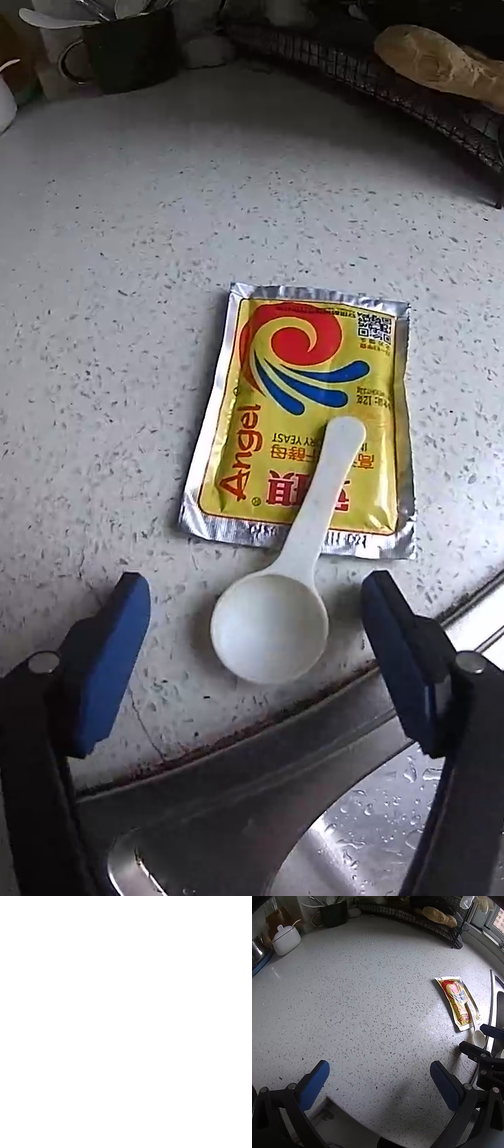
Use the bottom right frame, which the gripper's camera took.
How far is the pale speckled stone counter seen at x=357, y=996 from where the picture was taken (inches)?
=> 6.3
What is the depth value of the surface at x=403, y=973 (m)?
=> 0.178
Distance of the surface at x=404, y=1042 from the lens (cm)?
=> 13.7
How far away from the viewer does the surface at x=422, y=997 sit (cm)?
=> 16.1
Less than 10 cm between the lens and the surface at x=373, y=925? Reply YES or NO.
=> NO
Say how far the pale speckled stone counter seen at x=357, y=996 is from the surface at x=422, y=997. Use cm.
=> 9.3
